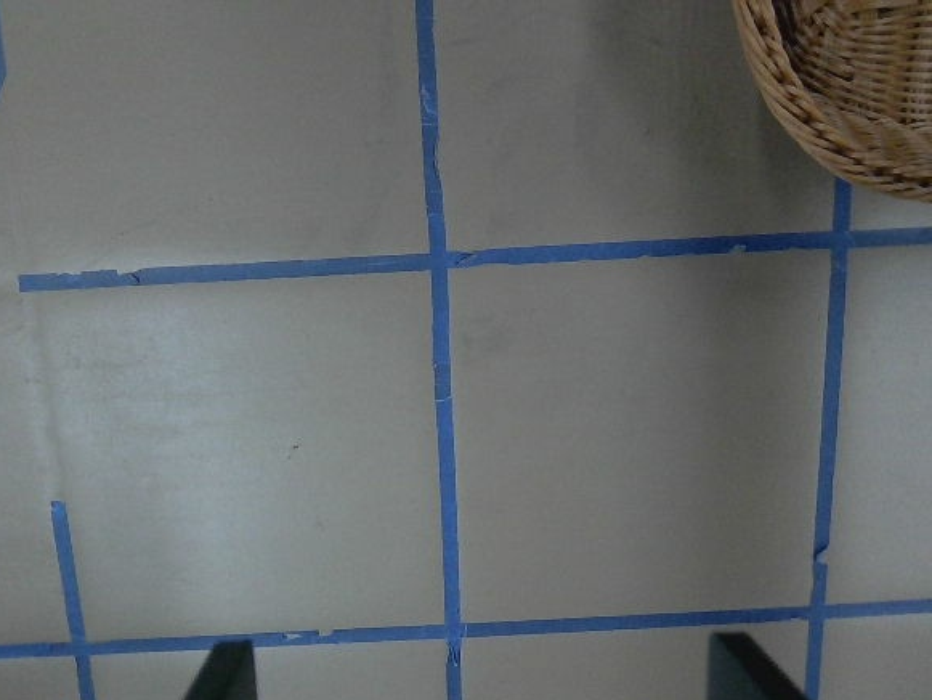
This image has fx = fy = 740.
To bring the tool in line with the basket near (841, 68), nudge it right.
Counting only the direction the gripper points, the basket is ahead of the jaw tips by 0.263m.
